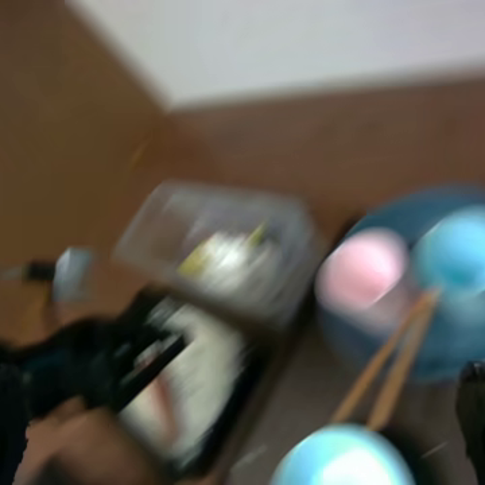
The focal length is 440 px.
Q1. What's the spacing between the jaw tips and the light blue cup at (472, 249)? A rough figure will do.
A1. approx 36 cm

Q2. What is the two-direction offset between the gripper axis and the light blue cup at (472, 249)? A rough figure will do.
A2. right: 21 cm; down: 9 cm

